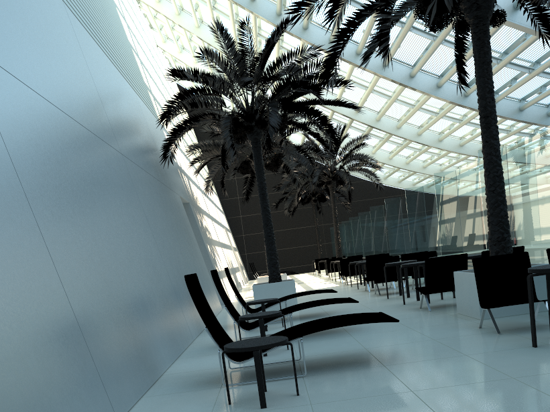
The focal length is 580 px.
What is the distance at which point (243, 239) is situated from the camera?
38.8m

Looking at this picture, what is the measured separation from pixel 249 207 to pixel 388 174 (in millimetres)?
9049

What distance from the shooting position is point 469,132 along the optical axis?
84.8 ft

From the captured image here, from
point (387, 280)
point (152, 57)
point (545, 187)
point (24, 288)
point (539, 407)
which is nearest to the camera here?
point (539, 407)

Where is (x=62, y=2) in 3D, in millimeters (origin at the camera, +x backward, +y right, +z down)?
(-10091, -3350, -3138)

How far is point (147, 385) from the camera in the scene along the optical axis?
19.4 feet

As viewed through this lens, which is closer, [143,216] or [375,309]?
[143,216]

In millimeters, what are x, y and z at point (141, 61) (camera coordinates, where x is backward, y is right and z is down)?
(-20436, -4338, -4597)

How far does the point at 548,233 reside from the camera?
9.47 meters

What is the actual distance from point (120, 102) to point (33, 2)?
4074 mm

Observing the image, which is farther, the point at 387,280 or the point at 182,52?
the point at 182,52

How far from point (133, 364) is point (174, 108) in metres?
8.15

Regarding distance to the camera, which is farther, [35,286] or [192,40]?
[192,40]

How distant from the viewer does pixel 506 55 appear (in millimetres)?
17660

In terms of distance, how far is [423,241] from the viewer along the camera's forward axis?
16.5m

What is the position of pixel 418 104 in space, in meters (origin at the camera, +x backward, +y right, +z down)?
(-23.03, 5.33, -3.66)

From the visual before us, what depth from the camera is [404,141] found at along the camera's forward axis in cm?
2978

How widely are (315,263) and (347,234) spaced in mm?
2860

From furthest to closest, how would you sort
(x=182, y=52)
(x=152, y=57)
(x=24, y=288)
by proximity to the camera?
(x=182, y=52) → (x=152, y=57) → (x=24, y=288)

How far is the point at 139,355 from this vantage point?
612 centimetres

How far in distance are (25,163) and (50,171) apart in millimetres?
604

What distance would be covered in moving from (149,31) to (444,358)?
93.3 feet

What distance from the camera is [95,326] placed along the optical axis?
5.13m
